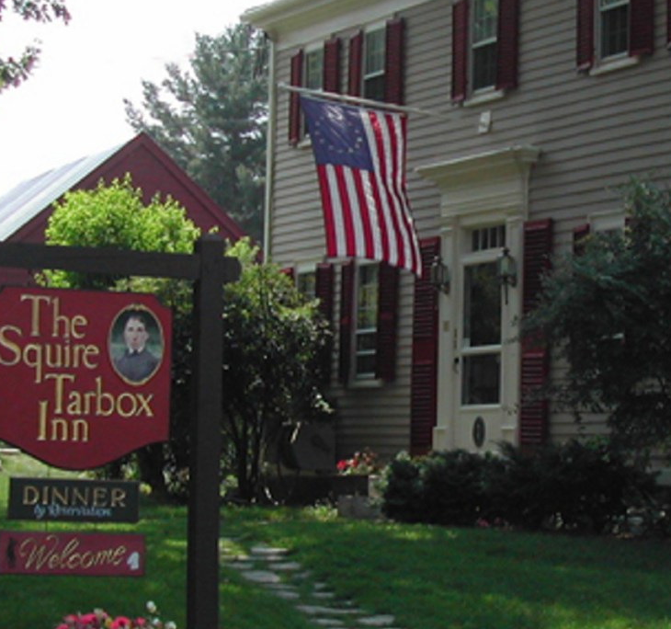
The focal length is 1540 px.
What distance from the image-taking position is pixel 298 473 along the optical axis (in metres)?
18.1

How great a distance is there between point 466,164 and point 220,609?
8.96 meters

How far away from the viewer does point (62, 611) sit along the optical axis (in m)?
8.54

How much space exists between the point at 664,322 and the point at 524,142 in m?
4.85

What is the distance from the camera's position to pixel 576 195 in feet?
52.4

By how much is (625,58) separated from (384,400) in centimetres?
509

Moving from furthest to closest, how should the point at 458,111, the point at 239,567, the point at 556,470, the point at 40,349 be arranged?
the point at 458,111
the point at 556,470
the point at 239,567
the point at 40,349

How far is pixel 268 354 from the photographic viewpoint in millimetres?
17437

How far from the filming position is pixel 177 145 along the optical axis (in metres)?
56.3

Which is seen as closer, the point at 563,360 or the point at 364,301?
the point at 563,360

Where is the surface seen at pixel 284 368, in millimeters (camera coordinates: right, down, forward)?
(-582, 613, 17645)

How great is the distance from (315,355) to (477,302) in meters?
2.49

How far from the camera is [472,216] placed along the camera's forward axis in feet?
56.2

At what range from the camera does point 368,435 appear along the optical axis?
18.5m

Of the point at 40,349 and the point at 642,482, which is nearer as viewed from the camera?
the point at 40,349

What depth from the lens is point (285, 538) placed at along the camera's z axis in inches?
493

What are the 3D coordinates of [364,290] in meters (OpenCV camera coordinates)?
(0.35, -0.30, 18.91)

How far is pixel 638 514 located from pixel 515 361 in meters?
2.96

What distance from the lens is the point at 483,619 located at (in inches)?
356

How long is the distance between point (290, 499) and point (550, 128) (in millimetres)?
5200

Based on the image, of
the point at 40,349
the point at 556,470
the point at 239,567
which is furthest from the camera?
the point at 556,470

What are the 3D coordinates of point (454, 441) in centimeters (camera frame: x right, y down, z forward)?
(132, 141, 1714)
